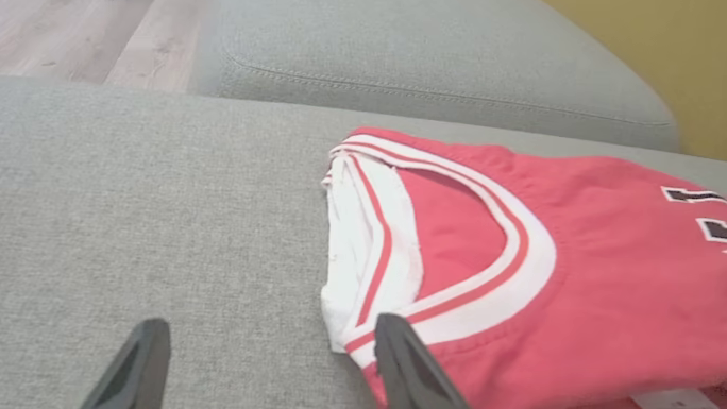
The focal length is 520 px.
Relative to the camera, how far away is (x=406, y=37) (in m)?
0.617

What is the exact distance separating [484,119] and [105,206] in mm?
444

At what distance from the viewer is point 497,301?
17.9 centimetres

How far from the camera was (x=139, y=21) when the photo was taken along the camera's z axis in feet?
5.169

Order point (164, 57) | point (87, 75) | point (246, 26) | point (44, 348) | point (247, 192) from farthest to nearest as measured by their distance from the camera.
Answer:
point (164, 57) → point (87, 75) → point (246, 26) → point (247, 192) → point (44, 348)

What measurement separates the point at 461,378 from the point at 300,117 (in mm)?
254

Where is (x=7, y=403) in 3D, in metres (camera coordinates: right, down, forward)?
(-0.111, 0.061, 0.139)

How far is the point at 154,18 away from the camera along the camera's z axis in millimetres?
1633

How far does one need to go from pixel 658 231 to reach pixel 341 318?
13.1cm

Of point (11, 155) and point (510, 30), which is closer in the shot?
point (11, 155)

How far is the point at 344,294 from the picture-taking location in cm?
18.9

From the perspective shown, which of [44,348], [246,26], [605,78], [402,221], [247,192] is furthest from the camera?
[605,78]

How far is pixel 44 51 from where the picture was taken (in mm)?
1268

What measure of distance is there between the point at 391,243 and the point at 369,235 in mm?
14

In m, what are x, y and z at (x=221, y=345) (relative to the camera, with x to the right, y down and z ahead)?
(-0.050, 0.050, 0.176)

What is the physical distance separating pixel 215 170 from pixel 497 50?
45.7cm

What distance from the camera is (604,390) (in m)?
0.159

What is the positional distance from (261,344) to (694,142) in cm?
68.6

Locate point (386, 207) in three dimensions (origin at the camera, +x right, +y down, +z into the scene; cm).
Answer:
(1.0, 0.2, 24.1)

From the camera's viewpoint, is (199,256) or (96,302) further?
(199,256)

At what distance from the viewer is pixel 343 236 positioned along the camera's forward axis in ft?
0.771

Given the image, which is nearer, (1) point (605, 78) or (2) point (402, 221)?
(2) point (402, 221)

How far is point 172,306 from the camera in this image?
18.6 cm
